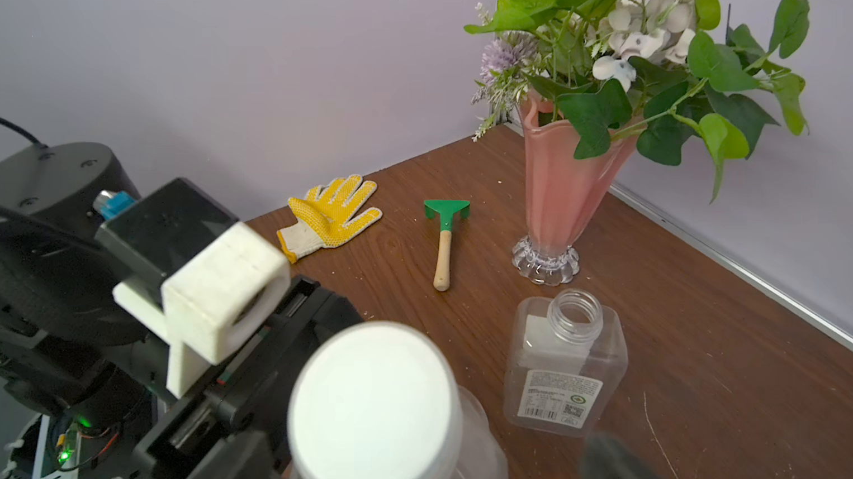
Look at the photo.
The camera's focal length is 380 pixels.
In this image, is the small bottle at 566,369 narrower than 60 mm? no
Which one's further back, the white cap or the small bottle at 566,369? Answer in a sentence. Depth comparison of the white cap and the small bottle at 566,369: the farther is the small bottle.
